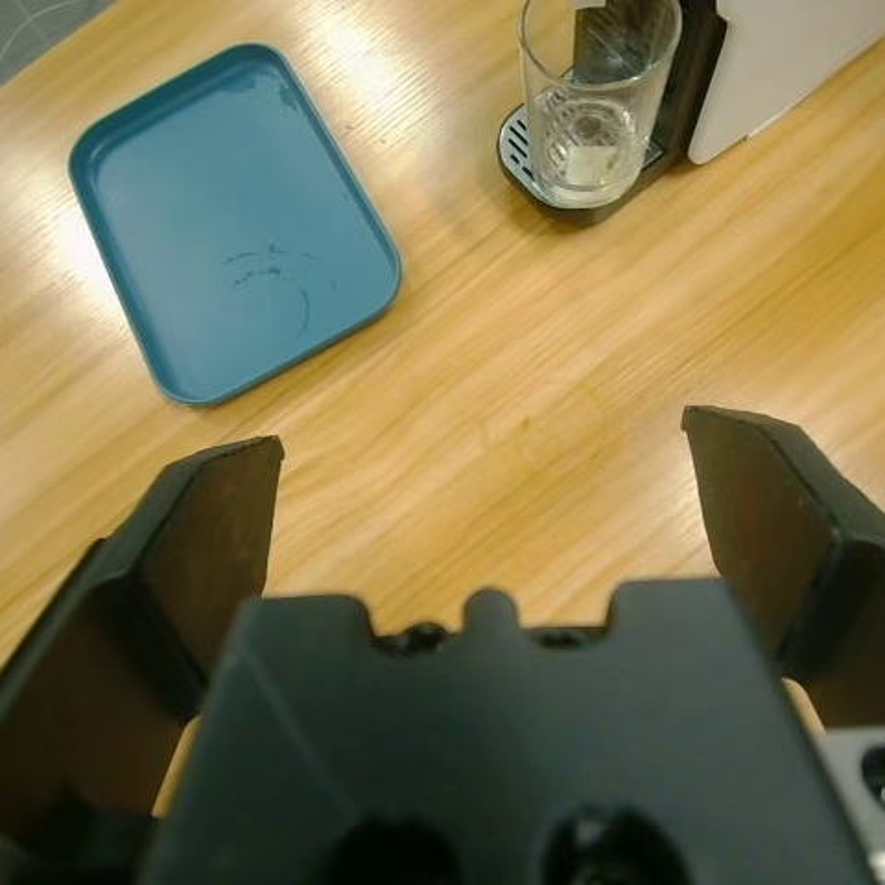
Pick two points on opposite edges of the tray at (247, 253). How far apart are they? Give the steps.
Actual span ≈ 17.2 cm
Edge pixels: (114, 287), (344, 160)
Span in the image = √((344 - 114)² + (287 - 160)²) = 263 px
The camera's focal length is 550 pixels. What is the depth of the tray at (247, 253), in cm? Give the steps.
Depth = focal length · actual span / span in the image = 550 · 17.2 / 263 = 36.0 cm
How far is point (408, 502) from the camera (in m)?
0.319
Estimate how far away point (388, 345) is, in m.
0.340
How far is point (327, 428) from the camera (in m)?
0.333
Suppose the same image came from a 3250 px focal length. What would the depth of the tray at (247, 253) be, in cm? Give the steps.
Depth = focal length · actual span / span in the image = 3250 · 17.2 / 263 = 212.5 cm
